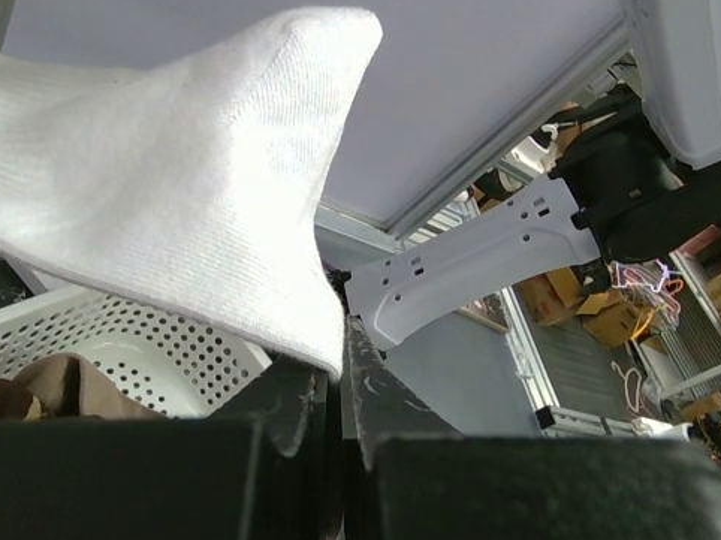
- The surface at (x=274, y=5) to the surface at (x=448, y=87), how far?
- 9.5 in
- I'm checking: the surface at (x=388, y=397) further than 8 in from the camera?
- no
- Estimate the distance between the camera and the surface at (x=274, y=5).
- 23.2 in
- What's the camera's distance to the surface at (x=681, y=154)?
- 14.6 in
- Between the surface at (x=421, y=247) and the surface at (x=2, y=286), what's the distance?
- 13.4 in
